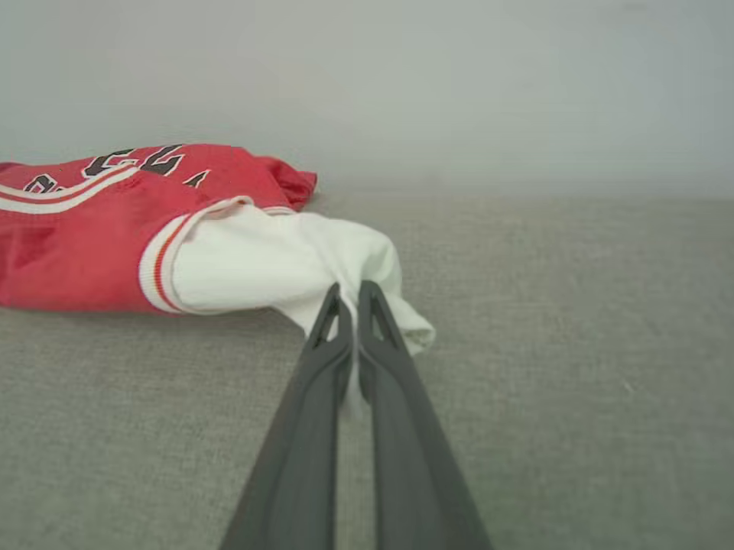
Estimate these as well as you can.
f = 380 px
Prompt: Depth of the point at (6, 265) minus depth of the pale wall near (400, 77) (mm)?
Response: Around -125 millimetres.

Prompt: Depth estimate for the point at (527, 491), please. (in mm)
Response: Around 134 millimetres.

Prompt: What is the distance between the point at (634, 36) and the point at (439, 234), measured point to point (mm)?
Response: Around 229 millimetres.

